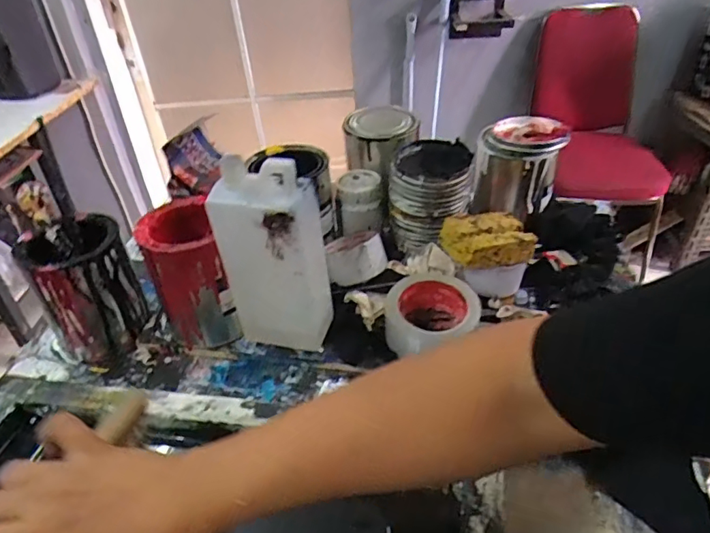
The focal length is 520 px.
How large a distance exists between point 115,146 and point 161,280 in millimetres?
1840

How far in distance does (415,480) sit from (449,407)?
0.052 metres

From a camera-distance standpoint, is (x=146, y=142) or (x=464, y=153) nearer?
(x=464, y=153)

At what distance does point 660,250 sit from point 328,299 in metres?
1.858

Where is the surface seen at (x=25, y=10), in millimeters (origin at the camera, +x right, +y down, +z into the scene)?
(-1067, -828, 1677)

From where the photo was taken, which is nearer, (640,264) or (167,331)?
(167,331)

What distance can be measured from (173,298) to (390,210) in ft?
0.996

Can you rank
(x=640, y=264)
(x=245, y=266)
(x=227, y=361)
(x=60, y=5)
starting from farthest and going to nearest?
(x=640, y=264)
(x=60, y=5)
(x=227, y=361)
(x=245, y=266)

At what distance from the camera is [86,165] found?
2.124m

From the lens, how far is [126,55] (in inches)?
81.78

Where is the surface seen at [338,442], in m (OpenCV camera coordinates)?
(-0.010, 0.110, 0.324)

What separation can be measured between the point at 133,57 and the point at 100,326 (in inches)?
73.28

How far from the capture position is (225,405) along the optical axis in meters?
0.506

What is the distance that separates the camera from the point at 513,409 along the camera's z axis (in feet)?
1.023

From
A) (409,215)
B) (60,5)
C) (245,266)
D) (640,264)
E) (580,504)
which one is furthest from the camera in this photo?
(640,264)

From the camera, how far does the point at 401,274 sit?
2.082ft

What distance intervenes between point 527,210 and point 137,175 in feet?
6.465

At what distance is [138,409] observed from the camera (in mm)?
430

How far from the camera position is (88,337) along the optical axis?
1.973 ft

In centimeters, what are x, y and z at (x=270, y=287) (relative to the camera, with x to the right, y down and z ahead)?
(-9.0, 2.3, 55.1)

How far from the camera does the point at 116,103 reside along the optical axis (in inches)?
81.13

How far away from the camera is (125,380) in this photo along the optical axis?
0.600 m

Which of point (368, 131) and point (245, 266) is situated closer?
point (245, 266)
